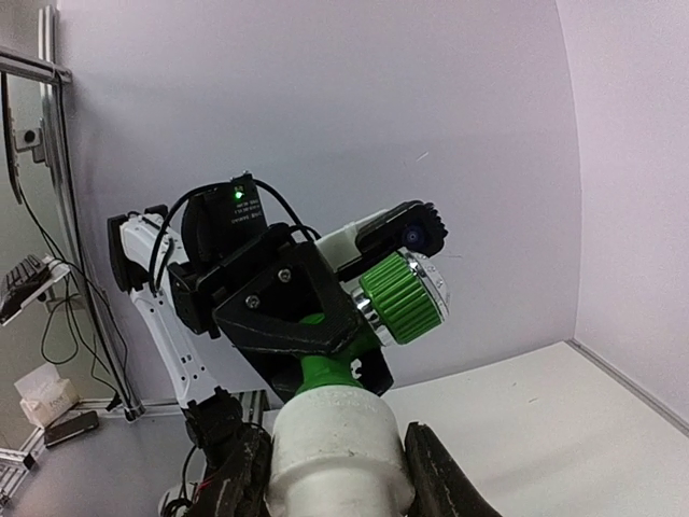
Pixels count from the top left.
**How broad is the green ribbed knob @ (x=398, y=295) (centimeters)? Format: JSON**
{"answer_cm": 2.2}

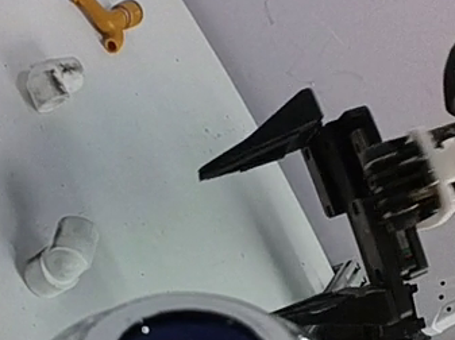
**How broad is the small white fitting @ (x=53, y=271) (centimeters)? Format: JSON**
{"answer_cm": 3.2}

